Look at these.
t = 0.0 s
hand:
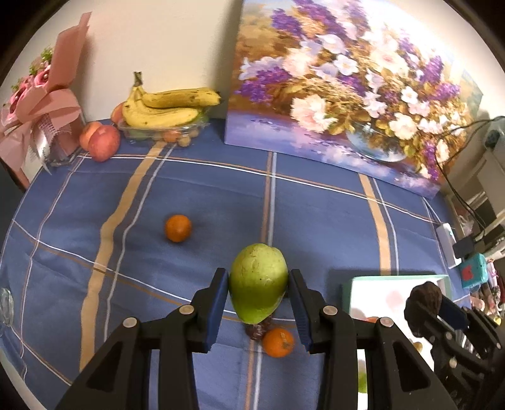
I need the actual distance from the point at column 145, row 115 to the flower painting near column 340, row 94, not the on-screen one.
About 35.7 cm.

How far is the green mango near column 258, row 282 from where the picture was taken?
About 10.4 cm.

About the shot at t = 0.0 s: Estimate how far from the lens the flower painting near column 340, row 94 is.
About 25.9 cm.

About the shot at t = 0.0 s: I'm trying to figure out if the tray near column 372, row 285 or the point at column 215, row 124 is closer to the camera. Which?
The tray near column 372, row 285.

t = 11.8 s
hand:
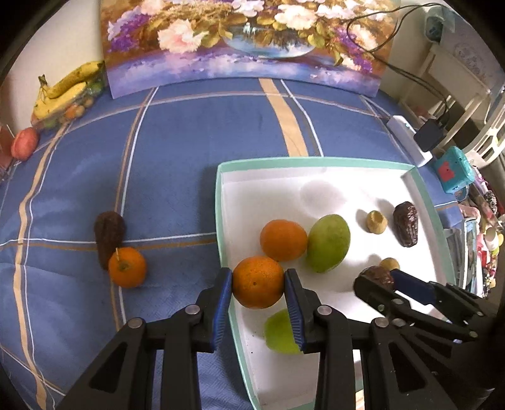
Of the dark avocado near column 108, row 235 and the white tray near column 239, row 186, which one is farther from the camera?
The white tray.

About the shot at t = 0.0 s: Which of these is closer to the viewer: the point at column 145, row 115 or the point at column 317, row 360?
The point at column 317, row 360.

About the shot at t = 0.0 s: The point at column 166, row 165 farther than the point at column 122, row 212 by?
About 5.8 cm.

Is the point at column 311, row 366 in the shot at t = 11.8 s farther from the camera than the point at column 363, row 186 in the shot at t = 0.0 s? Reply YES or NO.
NO.

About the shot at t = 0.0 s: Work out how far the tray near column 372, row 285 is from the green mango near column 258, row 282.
About 23.3 cm.

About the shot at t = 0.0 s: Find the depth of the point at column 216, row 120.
About 39.6 cm.

